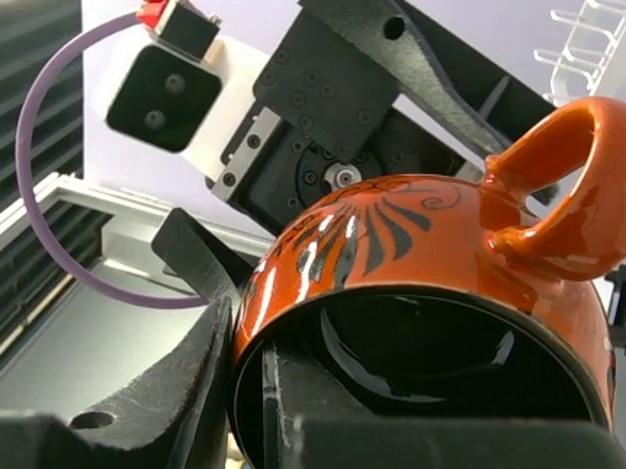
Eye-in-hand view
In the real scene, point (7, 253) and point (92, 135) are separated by 2.27 metres, point to point.
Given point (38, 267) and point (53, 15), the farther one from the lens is point (38, 267).
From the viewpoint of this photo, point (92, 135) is 0.90 metres away.
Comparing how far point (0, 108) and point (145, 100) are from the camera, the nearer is point (145, 100).
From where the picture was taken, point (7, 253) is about 2.81 metres away.
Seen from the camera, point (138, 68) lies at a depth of 0.22 metres.
